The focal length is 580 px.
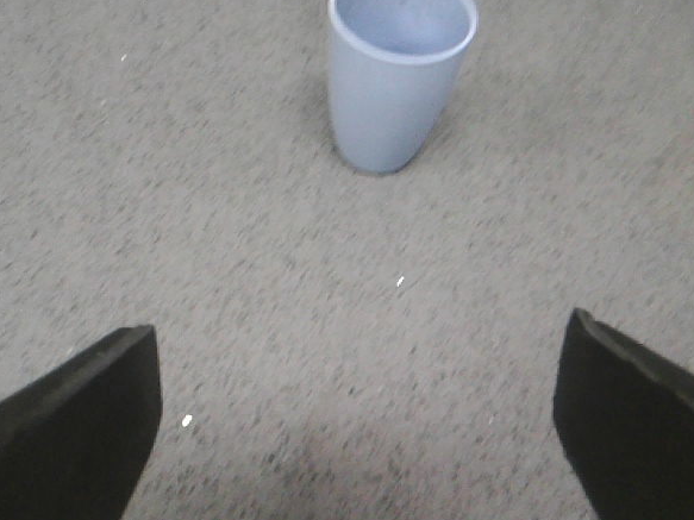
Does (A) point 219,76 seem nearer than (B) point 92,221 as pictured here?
No

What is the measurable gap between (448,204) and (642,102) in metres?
0.194

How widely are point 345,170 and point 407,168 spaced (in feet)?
0.138

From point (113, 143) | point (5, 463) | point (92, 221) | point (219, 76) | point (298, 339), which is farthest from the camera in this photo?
point (219, 76)

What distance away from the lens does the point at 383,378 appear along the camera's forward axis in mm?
311

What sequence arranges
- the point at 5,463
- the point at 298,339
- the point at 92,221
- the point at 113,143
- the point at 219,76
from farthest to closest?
the point at 219,76, the point at 113,143, the point at 92,221, the point at 298,339, the point at 5,463

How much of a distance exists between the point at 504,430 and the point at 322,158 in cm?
19.8

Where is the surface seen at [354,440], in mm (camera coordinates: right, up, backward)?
(4, -89, -294)

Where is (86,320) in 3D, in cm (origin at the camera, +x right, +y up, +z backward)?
(-13.6, -3.1, -31.1)

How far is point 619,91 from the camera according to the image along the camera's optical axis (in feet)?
1.466

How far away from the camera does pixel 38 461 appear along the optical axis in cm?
6.9

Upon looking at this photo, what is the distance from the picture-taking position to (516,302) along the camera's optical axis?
1.125 ft

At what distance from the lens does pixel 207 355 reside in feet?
1.010

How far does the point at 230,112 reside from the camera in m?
0.394

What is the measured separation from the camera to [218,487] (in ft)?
0.911

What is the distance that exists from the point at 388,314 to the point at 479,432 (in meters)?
0.077

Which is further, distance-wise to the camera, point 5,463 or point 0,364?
point 0,364

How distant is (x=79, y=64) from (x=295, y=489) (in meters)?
0.314

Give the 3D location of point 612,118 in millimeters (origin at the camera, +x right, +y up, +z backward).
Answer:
(199, 106, -430)

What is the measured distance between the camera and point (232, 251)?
34.0 centimetres

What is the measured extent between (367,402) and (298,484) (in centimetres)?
5.1

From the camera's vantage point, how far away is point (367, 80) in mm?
298

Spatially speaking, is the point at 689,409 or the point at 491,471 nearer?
the point at 689,409
